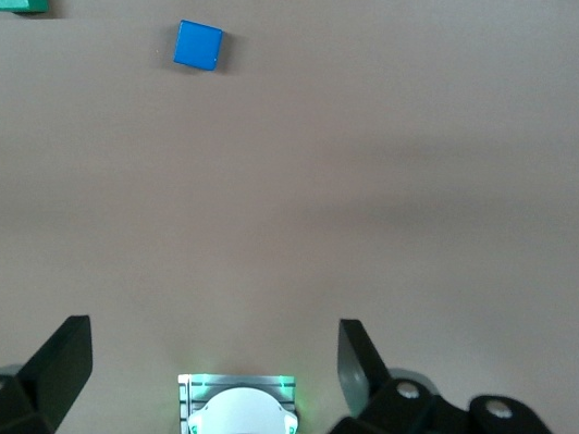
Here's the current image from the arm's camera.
sideways alignment to the blue block seen at x=197, y=47 ... left by 0.05 meters
fingertips to the blue block seen at x=197, y=47 along approach axis ... 0.36 meters
Wrist image vertical direction from the tool axis for the blue block seen at x=197, y=47 ... up
